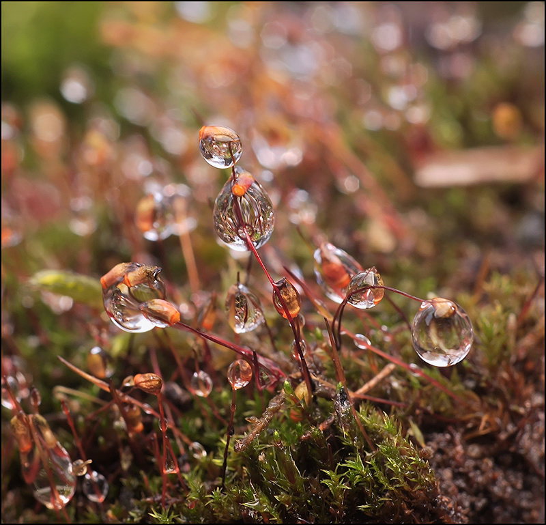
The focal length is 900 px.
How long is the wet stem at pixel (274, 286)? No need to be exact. I'd put the wet stem at pixel (274, 286) at 11 mm.
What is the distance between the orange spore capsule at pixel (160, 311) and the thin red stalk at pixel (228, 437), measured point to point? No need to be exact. Close to 7 mm.
